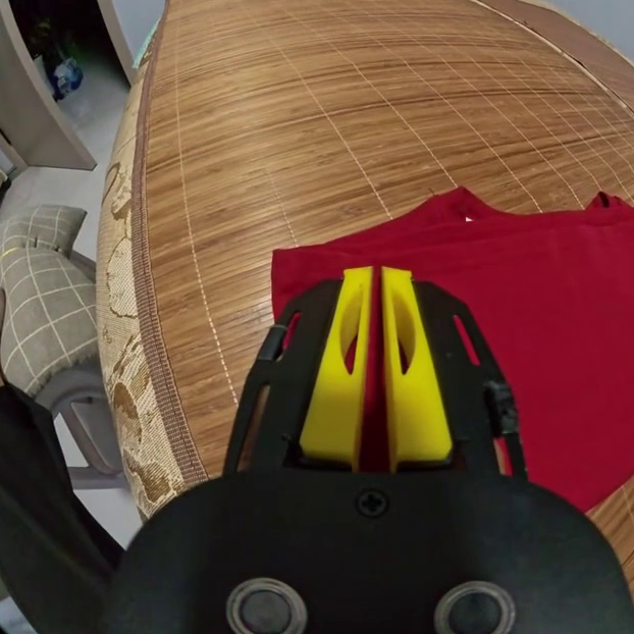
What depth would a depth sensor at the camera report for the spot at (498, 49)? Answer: 28.4 cm
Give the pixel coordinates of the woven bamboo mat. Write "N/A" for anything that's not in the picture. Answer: (337, 107)
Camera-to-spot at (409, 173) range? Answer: 20.8 cm
